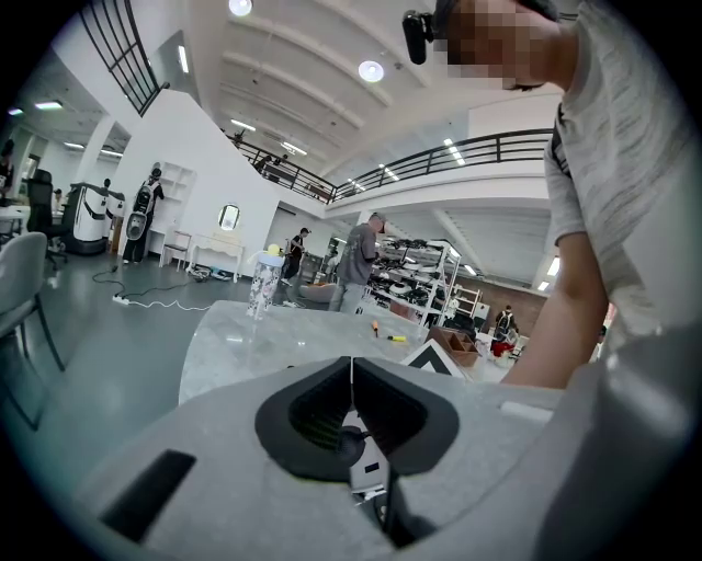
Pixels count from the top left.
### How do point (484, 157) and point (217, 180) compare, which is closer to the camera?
point (484, 157)

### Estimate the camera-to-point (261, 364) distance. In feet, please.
1.0

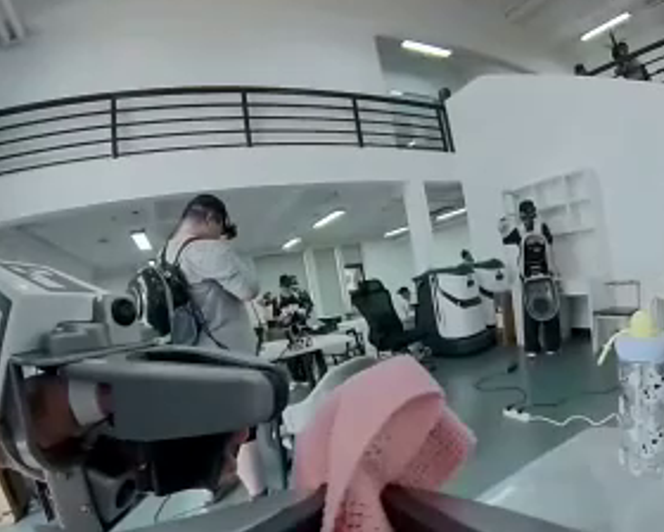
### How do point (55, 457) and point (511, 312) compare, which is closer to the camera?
point (55, 457)

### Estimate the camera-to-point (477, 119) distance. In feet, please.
14.9

